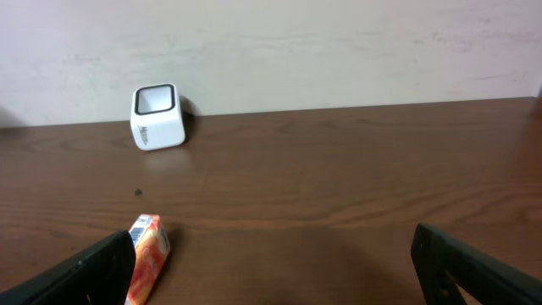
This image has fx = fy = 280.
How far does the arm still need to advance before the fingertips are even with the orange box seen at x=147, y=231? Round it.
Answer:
13 centimetres.
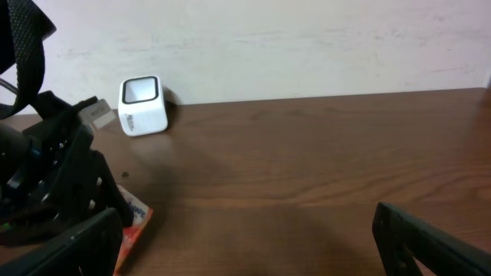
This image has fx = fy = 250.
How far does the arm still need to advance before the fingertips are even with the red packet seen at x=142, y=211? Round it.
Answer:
13 centimetres.
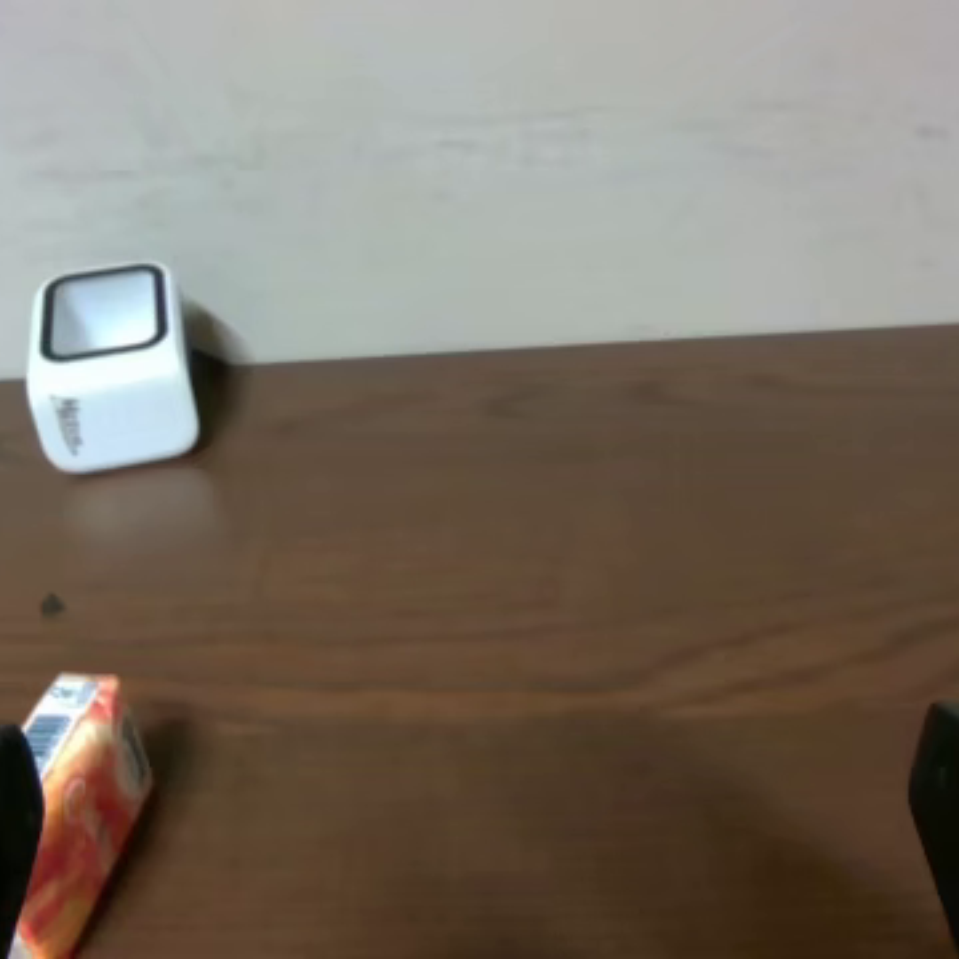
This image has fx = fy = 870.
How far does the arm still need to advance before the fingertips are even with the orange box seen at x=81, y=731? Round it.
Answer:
13 centimetres.
